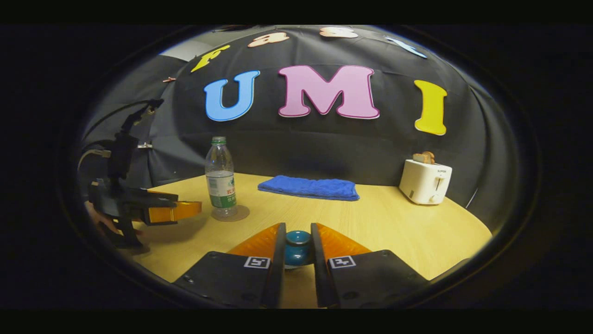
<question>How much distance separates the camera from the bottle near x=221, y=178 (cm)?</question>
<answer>28.8 cm.</answer>
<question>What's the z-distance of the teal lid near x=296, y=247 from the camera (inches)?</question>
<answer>4.5 in.</answer>
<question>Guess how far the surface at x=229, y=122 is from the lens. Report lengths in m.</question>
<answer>0.634 m.</answer>
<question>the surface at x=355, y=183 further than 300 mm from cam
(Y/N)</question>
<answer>Y.</answer>
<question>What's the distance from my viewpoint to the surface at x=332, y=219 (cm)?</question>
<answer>33.0 cm.</answer>
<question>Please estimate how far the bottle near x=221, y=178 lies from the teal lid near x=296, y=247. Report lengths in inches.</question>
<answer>9.6 in.</answer>
